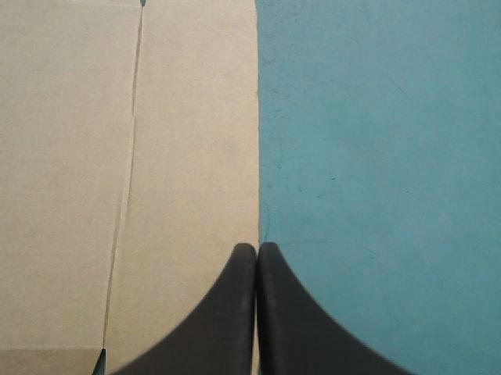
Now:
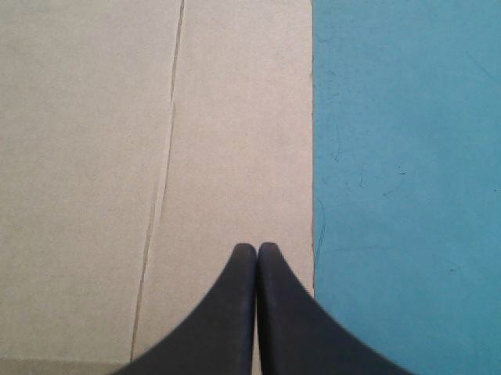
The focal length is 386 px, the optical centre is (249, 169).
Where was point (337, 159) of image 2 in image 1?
[279, 167]
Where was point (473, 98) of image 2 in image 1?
[391, 114]
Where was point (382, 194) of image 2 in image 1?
[316, 195]
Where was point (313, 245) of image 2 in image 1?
[259, 241]
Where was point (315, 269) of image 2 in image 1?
hidden
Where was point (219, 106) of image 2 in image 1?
[177, 120]
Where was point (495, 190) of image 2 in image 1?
[405, 190]
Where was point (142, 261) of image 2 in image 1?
[110, 260]
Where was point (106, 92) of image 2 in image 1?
[71, 108]
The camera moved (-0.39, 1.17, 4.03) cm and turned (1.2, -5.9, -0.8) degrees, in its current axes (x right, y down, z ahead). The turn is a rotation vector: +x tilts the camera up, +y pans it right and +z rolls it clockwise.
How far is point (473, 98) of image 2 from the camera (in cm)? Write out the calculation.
Same point in image 1: (391, 114)
Lens distortion: small
With the camera's turn undone = (391, 114) rotated by (-1.2, 5.9, 0.8) degrees = (438, 122)
Parallax in x = 438 − 473 = -35 px
Pixels from centre = 438 − 249 = 189 px
Depth = (focal length × move right − pixels from centre × move ahead) ÷ parallax = (386 × (-0.39) − 189 × 4.03) ÷ (-35) = (-150.54 − 761.67) ÷ (-35) = -912.21 ÷ (-35) = 26.1 cm
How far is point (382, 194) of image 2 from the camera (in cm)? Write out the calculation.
Same point in image 1: (316, 195)
Lens distortion: small
With the camera's turn undone = (316, 195) rotated by (-1.2, 5.9, 0.8) degrees = (358, 205)
Parallax in x = 358 − 382 = -24 px
Pixels from centre = 358 − 249 = 109 px
Depth = (focal length × move right − pixels from centre × move ahead) ÷ parallax = (386 × (-0.39) − 109 × 4.03) ÷ (-24) = (-150.54 − 439.27) ÷ (-24) = -589.81 ÷ (-24) = 24.6 cm
